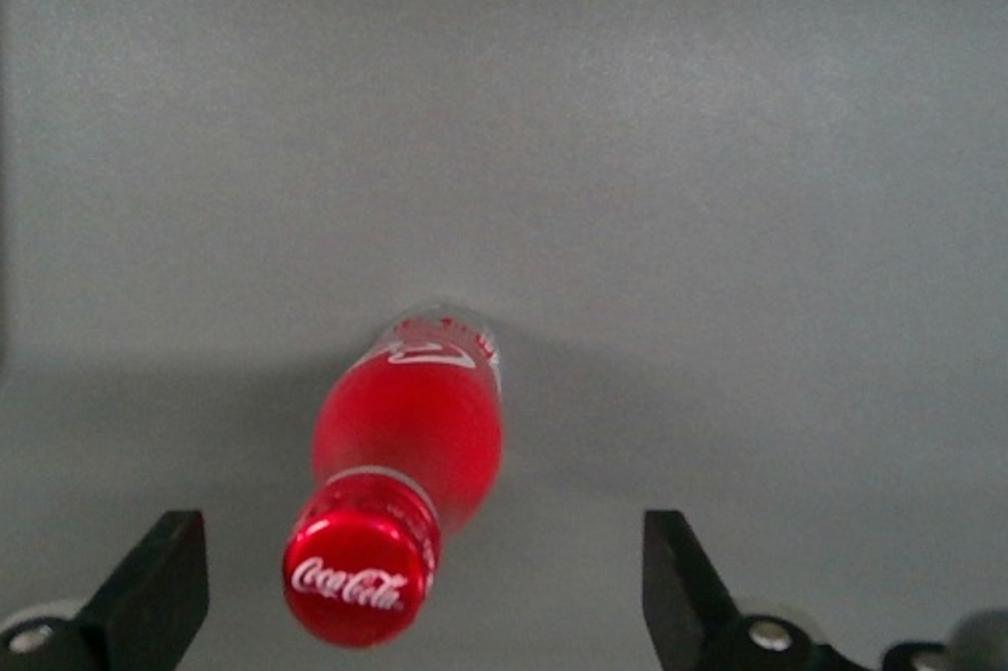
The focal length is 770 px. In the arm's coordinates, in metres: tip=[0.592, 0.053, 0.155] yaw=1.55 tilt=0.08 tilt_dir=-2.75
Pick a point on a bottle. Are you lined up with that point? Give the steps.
Bottle: pixel (404, 470)
Spot straight below the gripper: (415, 527)
Error right in the picture ≈ -0.003 m
Error up in the picture ≈ 0.010 m
Picture right, in the arm's axes = (cos(yaw), sin(yaw)) = (cos(1.55), sin(1.55)) = (0.021, 1.000)
Picture up, in the arm's axes = (-sin(yaw), cos(yaw)) = (-1.000, 0.021)
Move = error right × picture right + error up × picture up = -0.003 × (0.021, 1.000) + 0.010 × (-1.000, 0.021) = (-0.010, -0.003) m
Goal = tip + move = (0.592, 0.053) + (-0.010, -0.003) = (0.582, 0.050) m
Distance to move = √((-0.010)² + (-0.003)²) = 0.010 m
Lined up (within 0.02 m)? 0.010 < 0.02, so yes
